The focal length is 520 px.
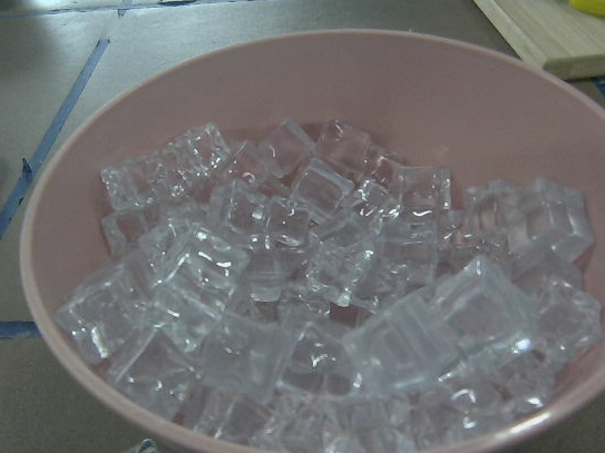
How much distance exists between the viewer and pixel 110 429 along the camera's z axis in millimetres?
212

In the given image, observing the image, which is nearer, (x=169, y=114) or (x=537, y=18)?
(x=169, y=114)

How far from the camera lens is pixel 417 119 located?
246 mm

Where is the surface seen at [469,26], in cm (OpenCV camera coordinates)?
(14.4, -17.3, 45.7)

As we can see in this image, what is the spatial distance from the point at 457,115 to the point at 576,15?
26.8 centimetres

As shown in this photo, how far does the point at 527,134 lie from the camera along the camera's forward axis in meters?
0.21

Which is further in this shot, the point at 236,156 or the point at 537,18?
the point at 537,18

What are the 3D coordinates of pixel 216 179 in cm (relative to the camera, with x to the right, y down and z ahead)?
(-3.9, -2.1, 23.6)

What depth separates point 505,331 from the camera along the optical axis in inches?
5.93

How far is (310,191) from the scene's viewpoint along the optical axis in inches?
9.12

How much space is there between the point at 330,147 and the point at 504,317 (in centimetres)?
12.6

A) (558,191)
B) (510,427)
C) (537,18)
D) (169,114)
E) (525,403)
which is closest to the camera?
(510,427)

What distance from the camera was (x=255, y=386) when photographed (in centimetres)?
15.0

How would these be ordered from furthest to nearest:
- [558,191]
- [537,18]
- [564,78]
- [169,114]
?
[537,18]
[564,78]
[169,114]
[558,191]

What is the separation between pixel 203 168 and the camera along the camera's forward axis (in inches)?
9.30

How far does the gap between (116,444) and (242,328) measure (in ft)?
0.31

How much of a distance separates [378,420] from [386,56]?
0.548ft

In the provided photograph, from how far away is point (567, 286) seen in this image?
0.547ft

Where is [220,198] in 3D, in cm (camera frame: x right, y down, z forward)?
(-3.6, -1.2, 22.3)

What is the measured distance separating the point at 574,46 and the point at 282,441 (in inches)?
14.81

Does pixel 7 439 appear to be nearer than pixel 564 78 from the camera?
Yes

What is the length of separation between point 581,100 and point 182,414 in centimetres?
17.3

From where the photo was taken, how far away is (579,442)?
19.8 centimetres
